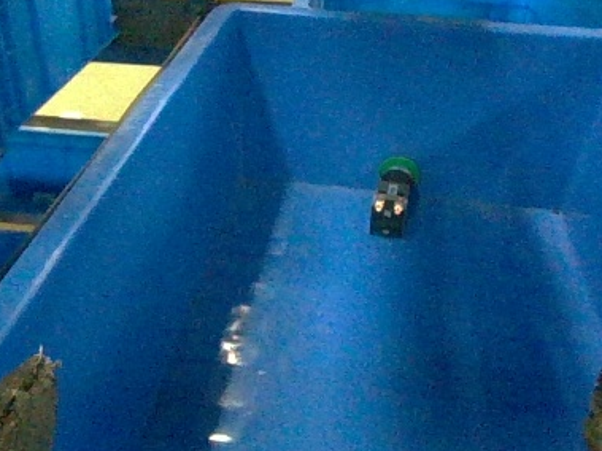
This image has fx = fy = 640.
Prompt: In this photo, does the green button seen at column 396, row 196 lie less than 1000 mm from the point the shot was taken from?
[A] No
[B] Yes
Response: [B]

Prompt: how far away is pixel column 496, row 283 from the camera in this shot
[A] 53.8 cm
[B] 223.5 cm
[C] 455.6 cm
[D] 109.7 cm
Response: [A]

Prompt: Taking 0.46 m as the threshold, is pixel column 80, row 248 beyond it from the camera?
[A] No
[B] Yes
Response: [A]

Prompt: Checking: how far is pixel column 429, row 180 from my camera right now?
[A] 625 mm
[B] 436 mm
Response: [A]

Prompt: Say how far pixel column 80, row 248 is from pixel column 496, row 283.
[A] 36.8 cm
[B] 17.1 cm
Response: [A]

